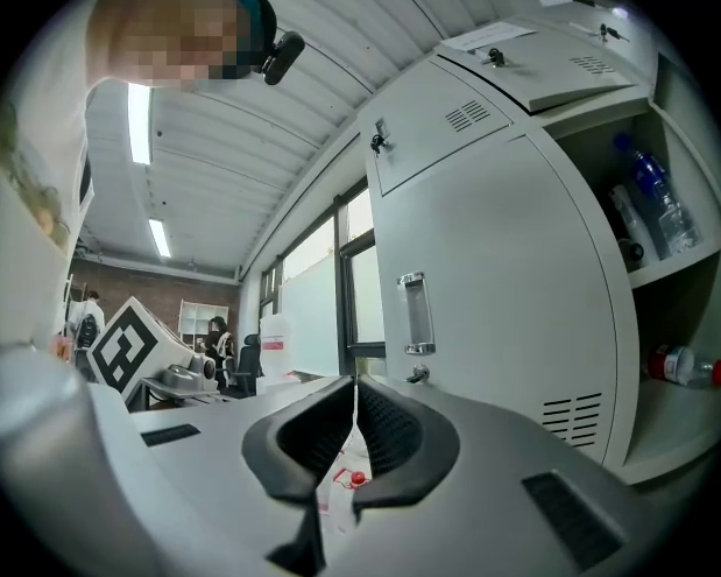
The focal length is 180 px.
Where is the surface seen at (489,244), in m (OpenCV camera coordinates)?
(0.151, -0.052, 0.177)

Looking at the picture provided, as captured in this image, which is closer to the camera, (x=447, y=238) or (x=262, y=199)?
(x=447, y=238)

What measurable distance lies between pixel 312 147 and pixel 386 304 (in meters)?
1.896

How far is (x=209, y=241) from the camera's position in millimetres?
2539

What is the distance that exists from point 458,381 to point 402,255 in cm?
18.6

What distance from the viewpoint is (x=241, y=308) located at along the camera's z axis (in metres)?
3.440

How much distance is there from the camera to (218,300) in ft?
11.100

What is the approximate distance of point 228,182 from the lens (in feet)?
5.184

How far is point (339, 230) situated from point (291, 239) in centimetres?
122.7

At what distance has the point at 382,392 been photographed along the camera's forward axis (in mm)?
82

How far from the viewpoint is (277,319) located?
1.299 metres

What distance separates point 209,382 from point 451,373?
25.8cm

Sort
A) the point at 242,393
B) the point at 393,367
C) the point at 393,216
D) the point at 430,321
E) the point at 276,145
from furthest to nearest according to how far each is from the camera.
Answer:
the point at 242,393 → the point at 276,145 → the point at 393,216 → the point at 393,367 → the point at 430,321

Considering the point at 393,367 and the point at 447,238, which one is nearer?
the point at 447,238

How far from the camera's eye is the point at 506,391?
0.459 ft

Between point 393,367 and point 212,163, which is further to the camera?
point 212,163

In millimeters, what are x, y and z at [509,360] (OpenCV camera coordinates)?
(156, 76, 145)

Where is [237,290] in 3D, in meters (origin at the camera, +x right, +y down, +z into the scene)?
(-2.941, 0.060, 3.690)

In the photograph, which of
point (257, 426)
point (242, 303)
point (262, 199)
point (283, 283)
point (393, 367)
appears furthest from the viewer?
point (242, 303)

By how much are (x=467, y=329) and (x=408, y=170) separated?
0.925 feet

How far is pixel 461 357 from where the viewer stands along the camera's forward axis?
0.590 feet

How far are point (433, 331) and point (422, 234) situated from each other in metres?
0.136

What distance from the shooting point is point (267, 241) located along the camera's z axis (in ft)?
8.434
